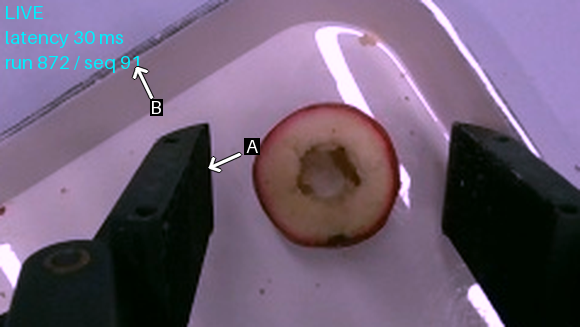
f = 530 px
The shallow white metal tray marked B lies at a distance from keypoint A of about 3 cm.
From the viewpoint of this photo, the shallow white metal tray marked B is 11 cm away.
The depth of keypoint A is 12 cm.
